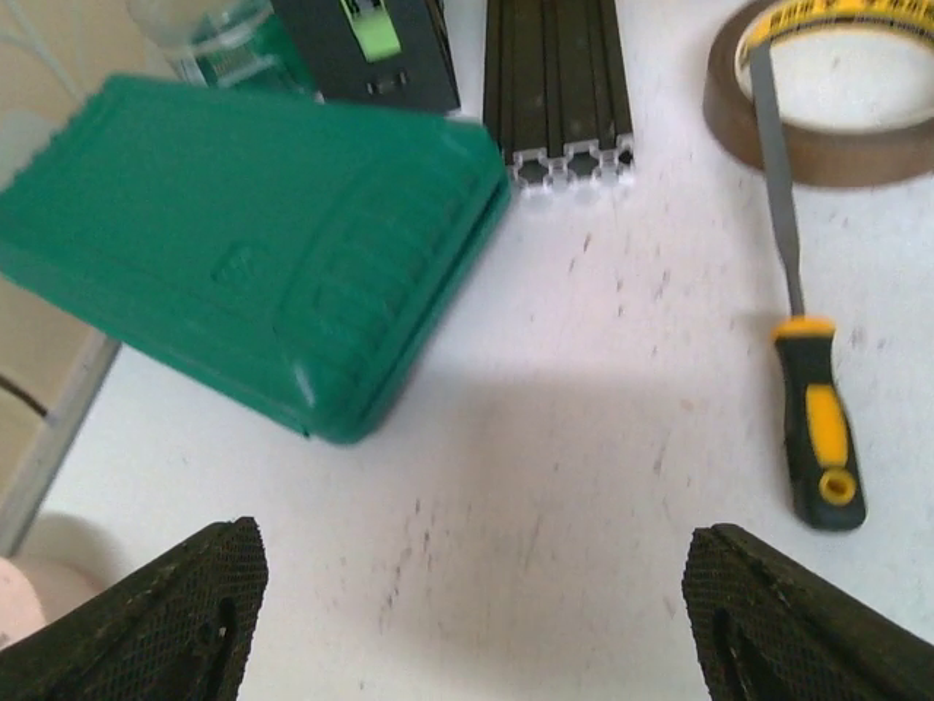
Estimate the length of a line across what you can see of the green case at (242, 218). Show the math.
Physical size ≈ 11.6 cm
Edges: (168, 364), (305, 98)
Size in pixels = √((305 − 168)² + (364 − 98)²) = 299 px
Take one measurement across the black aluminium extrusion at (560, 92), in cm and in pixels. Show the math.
Physical size ≈ 6.1 cm
Edges: (483, 92), (626, 92)
Size in pixels = 626 − 483 = 143 px
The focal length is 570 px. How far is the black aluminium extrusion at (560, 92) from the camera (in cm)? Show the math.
Depth = focal length × physical size ÷ size in pixels = 570 × 6.1 ÷ 143 = 24.3 cm
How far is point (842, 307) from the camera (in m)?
0.184
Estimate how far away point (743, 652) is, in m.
0.078
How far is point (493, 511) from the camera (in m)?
0.181
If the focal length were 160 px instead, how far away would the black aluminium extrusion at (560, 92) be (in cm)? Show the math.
Depth = focal length × physical size ÷ size in pixels = 160 × 6.1 ÷ 143 = 6.8 cm
